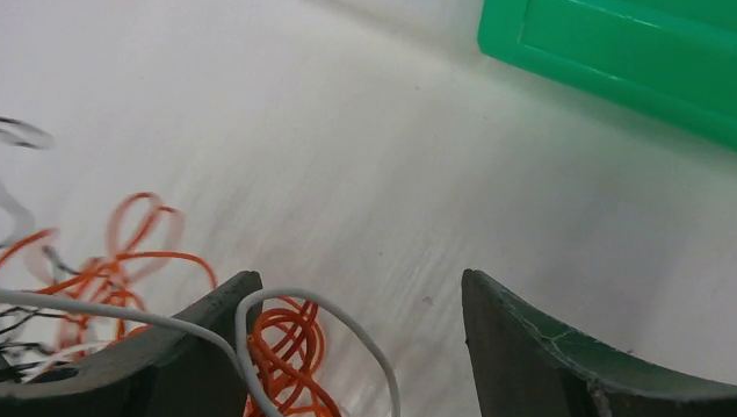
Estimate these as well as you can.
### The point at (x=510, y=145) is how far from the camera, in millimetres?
Close to 197 millimetres.

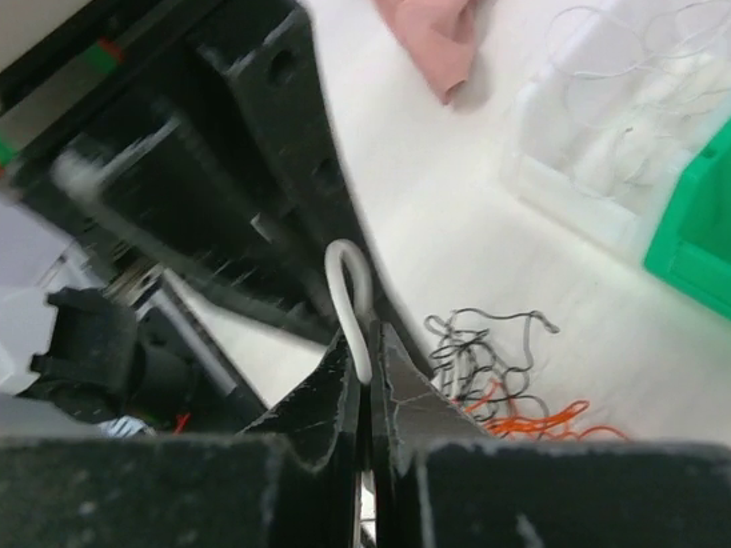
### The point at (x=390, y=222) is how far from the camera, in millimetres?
Close to 488 millimetres.

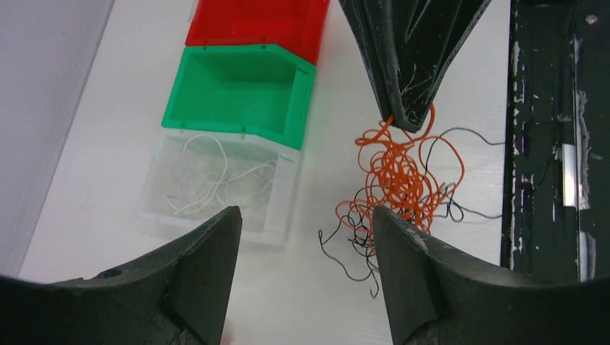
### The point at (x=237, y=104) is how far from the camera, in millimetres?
Close to 474 millimetres.

